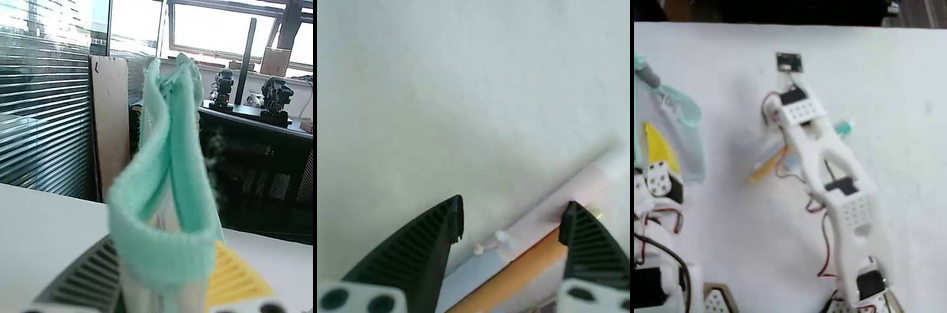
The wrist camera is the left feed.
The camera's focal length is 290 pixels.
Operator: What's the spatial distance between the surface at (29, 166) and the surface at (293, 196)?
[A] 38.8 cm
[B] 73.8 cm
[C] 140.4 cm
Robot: B
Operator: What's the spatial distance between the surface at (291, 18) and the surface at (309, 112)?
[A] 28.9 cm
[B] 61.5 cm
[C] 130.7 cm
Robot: B
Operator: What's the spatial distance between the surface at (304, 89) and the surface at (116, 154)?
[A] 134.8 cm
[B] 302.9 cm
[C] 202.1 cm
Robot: A
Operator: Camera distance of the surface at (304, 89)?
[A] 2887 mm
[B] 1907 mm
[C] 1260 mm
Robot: B
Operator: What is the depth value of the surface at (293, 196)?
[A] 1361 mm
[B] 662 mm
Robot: B
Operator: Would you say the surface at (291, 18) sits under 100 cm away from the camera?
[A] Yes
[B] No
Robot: B
